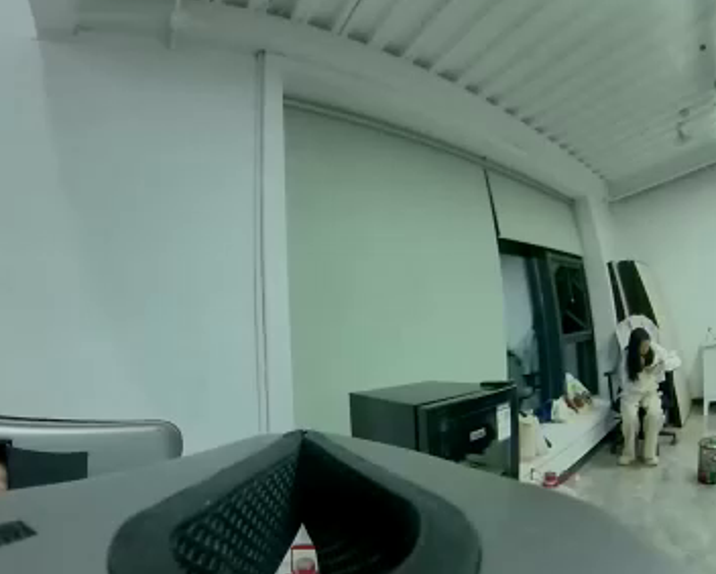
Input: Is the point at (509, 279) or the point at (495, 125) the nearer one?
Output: The point at (495, 125).
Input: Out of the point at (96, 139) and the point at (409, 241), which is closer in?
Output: The point at (96, 139).
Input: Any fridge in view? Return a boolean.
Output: True
